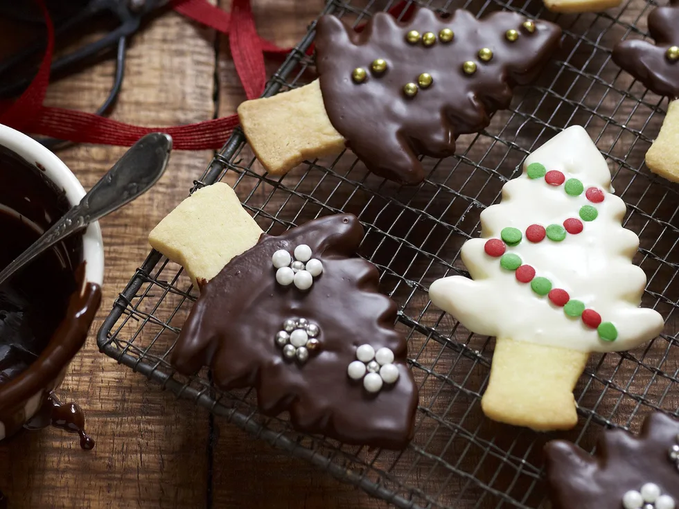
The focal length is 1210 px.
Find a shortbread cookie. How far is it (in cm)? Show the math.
Position in the image: (399, 88)
Endpoints: (249, 138), (560, 35)
Apparent size = sqrt((560 - 249)^2 + (138 - 35)^2) = 328 px
Actual size: about 9.8 cm
Depth = focal length * actual size / apparent size = 1210 * 9.8 / 328 = 36.2 cm
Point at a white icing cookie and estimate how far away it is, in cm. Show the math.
Position in the image: (554, 259)
Endpoints: (544, 344), (571, 128)
Apparent size = sqrt((571 - 544)^2 + (344 - 128)^2) = 218 px
Actual size: about 6.1 cm
Depth = focal length * actual size / apparent size = 1210 * 6.1 / 218 = 33.9 cm
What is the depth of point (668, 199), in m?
0.372
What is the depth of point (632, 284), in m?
0.336
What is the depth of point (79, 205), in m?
0.309
